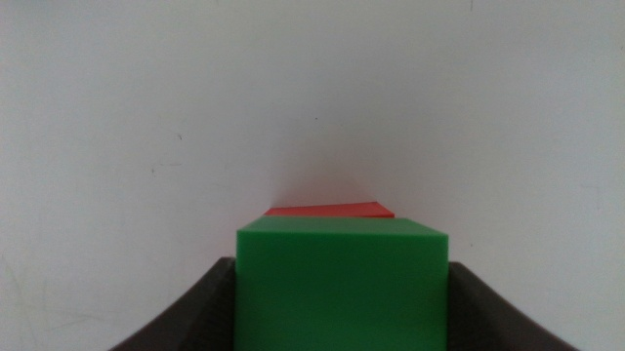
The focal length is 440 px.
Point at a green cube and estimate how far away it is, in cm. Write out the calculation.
Position in the image: (342, 277)
Opposite edges: (236, 283), (446, 283)
Size in the image = 446 - 236 = 210 px
Actual size ≈ 5.0 cm
Distance = focal length · actual size / size in the image = 440 · 5.0 / 210 = 10.5 cm
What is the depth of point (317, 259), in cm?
10.9
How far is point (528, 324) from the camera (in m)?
0.085
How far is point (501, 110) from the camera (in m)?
0.200
